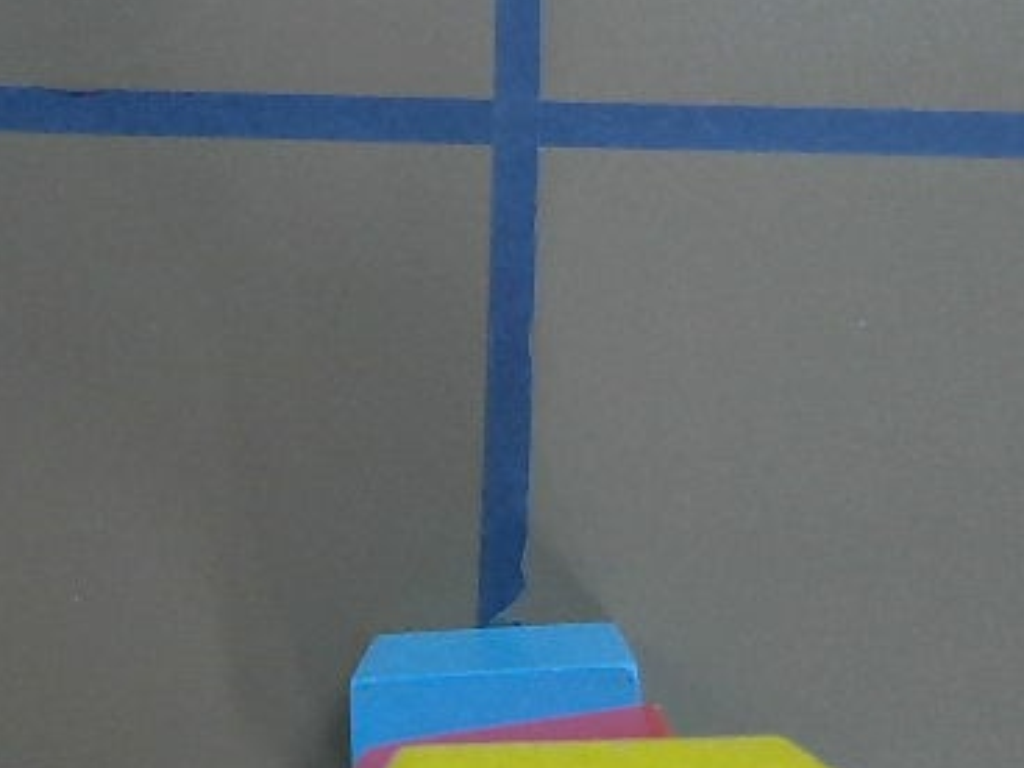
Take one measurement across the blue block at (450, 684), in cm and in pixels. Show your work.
True size: about 5.1 cm
Endpoints: (350, 706), (628, 647)
Size in the image = sqrt((628 - 350)^2 + (706 - 647)^2) = 284 px
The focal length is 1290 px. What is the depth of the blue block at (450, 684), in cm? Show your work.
Distance from the camera = focal length * true size / size in the image = 1290 * 5.1 / 284 = 23.2 cm
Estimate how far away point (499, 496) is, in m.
0.272
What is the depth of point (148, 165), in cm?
27.8
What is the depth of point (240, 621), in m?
0.270
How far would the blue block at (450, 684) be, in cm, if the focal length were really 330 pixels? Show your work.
Distance from the camera = focal length * true size / size in the image = 330 * 5.1 / 284 = 5.9 cm
